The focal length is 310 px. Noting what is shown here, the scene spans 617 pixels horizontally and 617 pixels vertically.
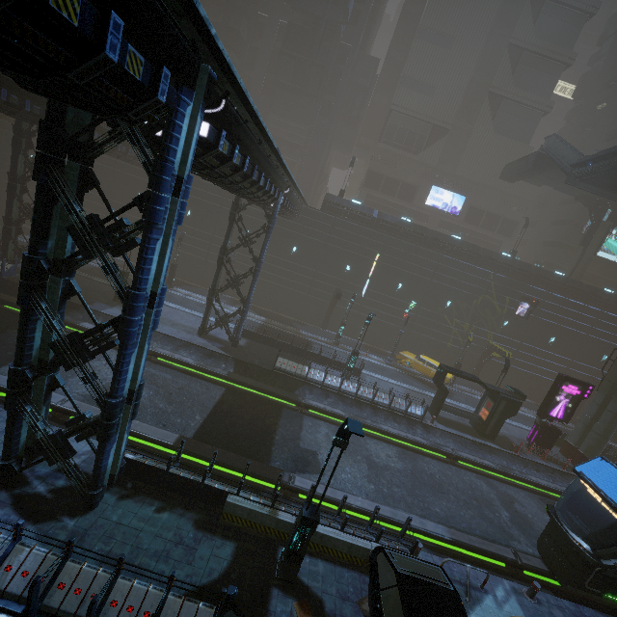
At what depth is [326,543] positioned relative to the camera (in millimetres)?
9727

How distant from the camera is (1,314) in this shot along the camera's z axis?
60.8 feet

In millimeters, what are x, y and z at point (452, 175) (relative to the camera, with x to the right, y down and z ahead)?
(21053, -19363, 45062)

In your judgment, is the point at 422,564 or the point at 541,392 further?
the point at 541,392

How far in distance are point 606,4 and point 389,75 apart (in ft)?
250

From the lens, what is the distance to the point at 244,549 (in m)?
9.20

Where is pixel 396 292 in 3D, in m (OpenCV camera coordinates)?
(9.72, -1.75, 34.00)

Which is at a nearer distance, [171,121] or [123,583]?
[171,121]

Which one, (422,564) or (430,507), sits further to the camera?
(430,507)

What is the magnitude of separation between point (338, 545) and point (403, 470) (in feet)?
28.6

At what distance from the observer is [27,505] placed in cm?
841

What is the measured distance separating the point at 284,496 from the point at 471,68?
54.9 metres

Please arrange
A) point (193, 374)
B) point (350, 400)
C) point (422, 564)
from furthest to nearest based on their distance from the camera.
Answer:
point (350, 400) → point (193, 374) → point (422, 564)

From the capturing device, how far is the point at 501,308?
1316 inches

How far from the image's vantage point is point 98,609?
6566 millimetres

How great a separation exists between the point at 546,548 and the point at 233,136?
20.3 meters

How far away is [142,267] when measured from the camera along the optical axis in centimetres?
723

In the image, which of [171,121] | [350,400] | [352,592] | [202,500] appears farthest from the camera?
[350,400]

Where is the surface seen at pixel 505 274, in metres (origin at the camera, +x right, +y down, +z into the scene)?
(21.23, -3.69, 33.22)

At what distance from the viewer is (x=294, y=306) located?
3503cm

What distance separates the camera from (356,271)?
3378cm

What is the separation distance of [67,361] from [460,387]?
107 ft

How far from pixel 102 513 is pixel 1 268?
67.5 feet
